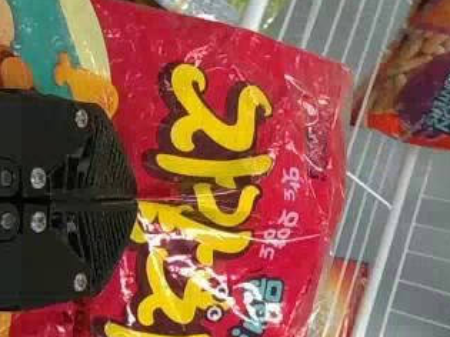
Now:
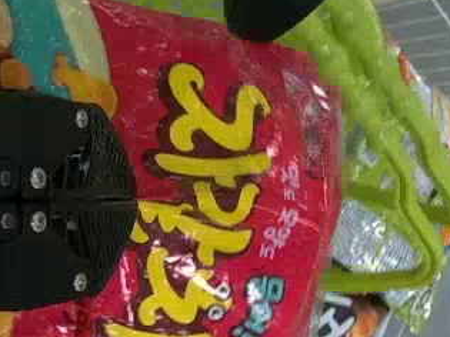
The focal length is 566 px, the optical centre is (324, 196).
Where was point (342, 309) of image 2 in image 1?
hidden
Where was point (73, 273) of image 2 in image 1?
on the gripper
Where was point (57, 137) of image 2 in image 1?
on the gripper
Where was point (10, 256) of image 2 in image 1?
on the gripper
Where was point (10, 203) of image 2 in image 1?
on the gripper
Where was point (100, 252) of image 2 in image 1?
on the gripper
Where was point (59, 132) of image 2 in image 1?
on the gripper
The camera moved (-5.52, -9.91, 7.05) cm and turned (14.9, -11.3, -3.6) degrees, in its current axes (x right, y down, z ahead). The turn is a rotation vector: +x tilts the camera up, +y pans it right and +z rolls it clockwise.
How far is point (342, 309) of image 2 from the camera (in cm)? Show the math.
In image 1: hidden, so can't triangulate
Depth by eye ≈ 48.2 cm
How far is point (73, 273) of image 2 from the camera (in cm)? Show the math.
In image 1: it moves with the camera, so can't triangulate
Depth by eye ≈ 13.9 cm
